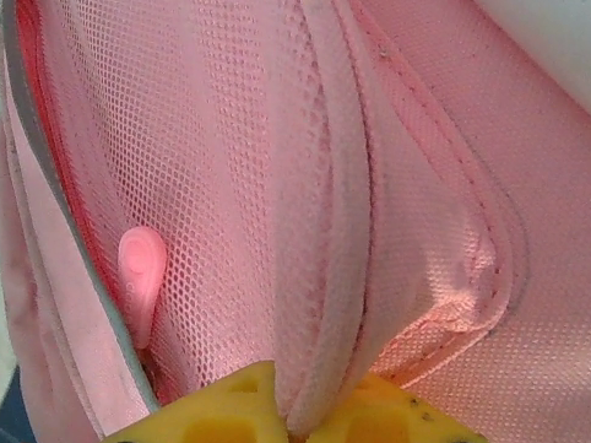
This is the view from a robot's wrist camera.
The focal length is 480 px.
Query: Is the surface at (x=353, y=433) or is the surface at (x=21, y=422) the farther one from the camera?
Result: the surface at (x=21, y=422)
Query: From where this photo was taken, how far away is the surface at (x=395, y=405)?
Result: 74 mm
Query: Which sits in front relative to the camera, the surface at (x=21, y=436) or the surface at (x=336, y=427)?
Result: the surface at (x=336, y=427)
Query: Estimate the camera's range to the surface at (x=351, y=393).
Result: 77 mm
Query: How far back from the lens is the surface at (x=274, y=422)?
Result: 70 mm
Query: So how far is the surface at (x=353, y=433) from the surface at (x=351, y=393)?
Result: 7 mm
